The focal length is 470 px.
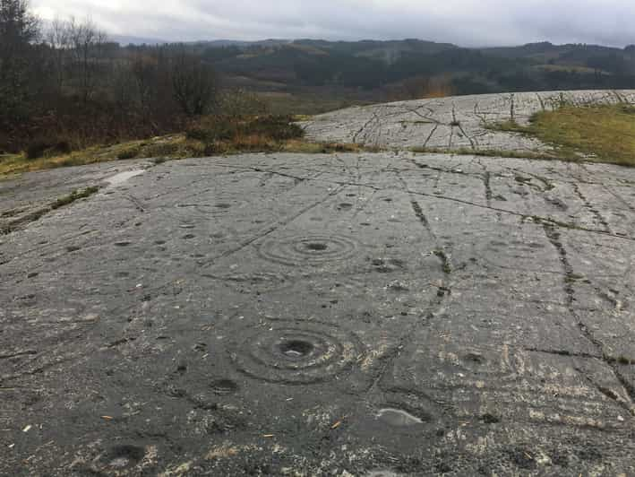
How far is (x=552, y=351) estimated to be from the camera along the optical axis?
2.85m

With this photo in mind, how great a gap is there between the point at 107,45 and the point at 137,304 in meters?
64.5

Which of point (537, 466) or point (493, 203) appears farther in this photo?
point (493, 203)

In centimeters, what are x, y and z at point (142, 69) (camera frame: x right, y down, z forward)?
(-1548, -1497, 4175)

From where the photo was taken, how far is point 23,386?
8.25ft

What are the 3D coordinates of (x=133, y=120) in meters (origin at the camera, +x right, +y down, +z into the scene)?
(-9.06, -5.81, 23.23)

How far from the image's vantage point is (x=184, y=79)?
2620 cm

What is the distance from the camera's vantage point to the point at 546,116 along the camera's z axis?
44.6 feet

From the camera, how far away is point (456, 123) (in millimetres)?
12906

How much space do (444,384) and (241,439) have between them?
1118 millimetres

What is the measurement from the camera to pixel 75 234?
4.96m

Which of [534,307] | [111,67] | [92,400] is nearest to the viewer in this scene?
[92,400]

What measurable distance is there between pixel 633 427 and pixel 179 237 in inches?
156

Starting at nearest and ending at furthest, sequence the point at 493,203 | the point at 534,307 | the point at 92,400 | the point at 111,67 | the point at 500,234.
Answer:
the point at 92,400 < the point at 534,307 < the point at 500,234 < the point at 493,203 < the point at 111,67

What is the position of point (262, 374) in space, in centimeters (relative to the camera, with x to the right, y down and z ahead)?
(-30, 75, 262)

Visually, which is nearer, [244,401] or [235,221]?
[244,401]

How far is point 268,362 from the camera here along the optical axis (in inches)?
107

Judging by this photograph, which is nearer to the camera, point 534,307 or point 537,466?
point 537,466

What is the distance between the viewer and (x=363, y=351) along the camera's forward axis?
2.82m

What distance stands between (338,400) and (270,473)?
56 cm

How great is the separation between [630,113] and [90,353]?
1700cm

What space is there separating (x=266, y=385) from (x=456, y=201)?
4204mm

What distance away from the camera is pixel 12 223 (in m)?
5.54
